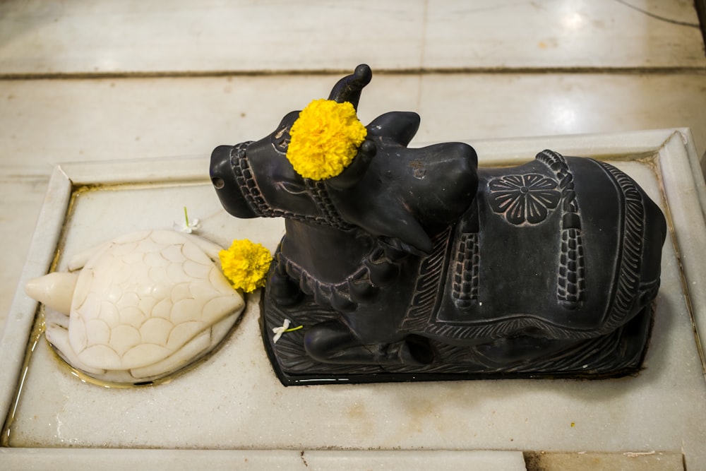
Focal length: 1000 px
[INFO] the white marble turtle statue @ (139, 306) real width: 13.3 centimetres
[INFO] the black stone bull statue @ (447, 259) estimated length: 33.1 centimetres
